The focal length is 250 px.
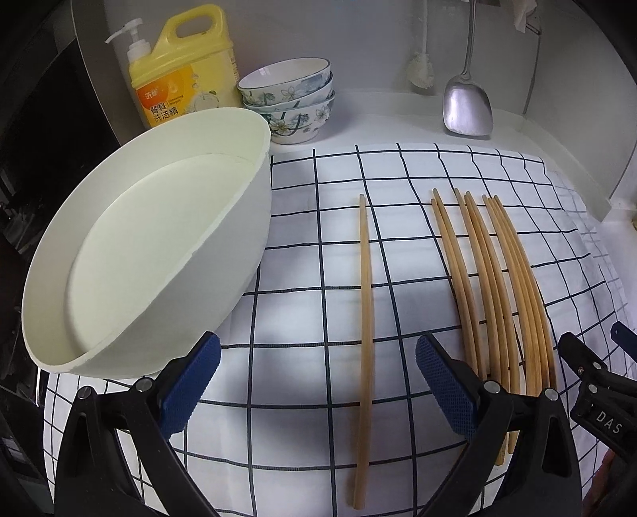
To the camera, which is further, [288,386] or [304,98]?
[304,98]

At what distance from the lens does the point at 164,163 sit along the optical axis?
0.251m

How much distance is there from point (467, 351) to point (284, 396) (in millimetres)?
118

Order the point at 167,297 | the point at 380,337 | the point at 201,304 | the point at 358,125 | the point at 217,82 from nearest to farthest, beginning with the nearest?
1. the point at 167,297
2. the point at 201,304
3. the point at 380,337
4. the point at 217,82
5. the point at 358,125

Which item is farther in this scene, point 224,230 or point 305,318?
point 305,318

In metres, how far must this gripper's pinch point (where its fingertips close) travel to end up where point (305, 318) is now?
0.026

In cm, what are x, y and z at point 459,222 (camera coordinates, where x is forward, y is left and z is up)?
(19.2, -12.7, 4.0)

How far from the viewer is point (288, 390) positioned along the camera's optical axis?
0.426 ft

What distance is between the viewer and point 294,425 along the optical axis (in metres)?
0.118

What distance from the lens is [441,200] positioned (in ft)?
0.685

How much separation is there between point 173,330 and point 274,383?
0.066m

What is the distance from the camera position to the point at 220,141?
233 mm

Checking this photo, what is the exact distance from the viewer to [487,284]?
153mm

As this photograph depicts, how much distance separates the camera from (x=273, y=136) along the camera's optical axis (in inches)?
10.75

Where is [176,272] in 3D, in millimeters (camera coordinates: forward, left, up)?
(86, 57, -2)

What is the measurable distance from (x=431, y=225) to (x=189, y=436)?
244 mm

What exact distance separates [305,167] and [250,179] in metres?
0.141

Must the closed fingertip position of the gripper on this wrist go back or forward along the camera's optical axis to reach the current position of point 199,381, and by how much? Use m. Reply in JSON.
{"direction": "back", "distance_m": 0.049}

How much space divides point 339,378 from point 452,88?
375mm

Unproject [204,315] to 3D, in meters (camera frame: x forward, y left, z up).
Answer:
(0.121, 0.062, -0.027)

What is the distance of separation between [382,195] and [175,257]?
187 millimetres

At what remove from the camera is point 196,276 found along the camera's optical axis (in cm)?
9.8

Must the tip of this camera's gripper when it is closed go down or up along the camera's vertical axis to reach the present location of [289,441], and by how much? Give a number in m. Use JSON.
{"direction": "down", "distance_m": 0.065}

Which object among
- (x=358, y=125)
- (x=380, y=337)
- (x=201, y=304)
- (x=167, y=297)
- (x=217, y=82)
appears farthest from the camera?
(x=358, y=125)

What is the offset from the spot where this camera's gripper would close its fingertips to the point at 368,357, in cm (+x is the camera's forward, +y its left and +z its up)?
(0.7, -3.0, -2.0)

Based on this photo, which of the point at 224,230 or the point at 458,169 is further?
the point at 458,169

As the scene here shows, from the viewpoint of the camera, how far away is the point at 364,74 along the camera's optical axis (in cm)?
28.6
